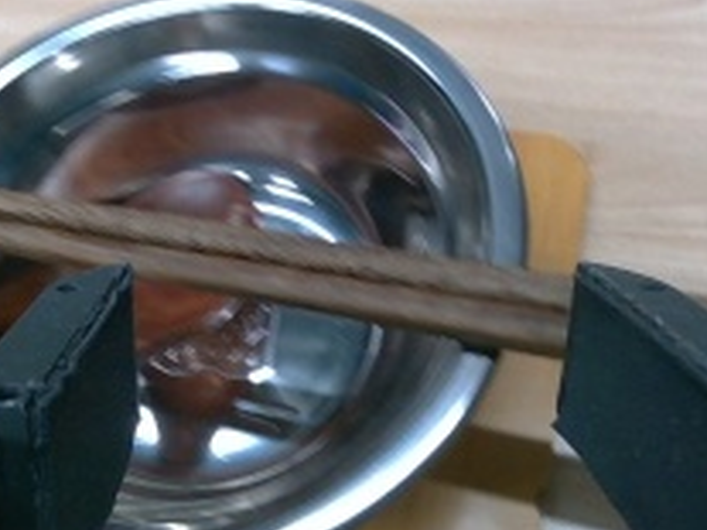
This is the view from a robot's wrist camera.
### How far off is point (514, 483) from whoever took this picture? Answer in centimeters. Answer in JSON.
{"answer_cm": 15.8}

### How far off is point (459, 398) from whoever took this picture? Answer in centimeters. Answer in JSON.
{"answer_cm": 12.0}

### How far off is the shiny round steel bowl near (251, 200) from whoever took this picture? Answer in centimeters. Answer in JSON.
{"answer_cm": 18.5}

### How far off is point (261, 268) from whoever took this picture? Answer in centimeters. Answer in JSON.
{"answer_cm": 11.8}

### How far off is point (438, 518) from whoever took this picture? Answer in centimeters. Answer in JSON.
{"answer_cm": 15.5}

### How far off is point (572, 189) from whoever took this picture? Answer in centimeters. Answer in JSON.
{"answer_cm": 19.4}

